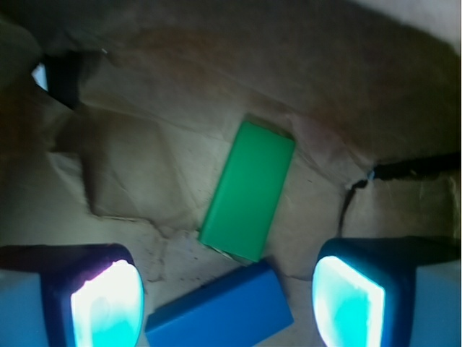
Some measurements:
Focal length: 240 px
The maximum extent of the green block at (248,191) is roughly 6.4 cm.
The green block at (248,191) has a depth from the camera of 11.6 cm.
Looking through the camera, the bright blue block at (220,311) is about 10.6 cm away.
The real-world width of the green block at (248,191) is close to 3.0 cm.
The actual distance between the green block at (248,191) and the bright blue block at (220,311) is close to 5.6 cm.
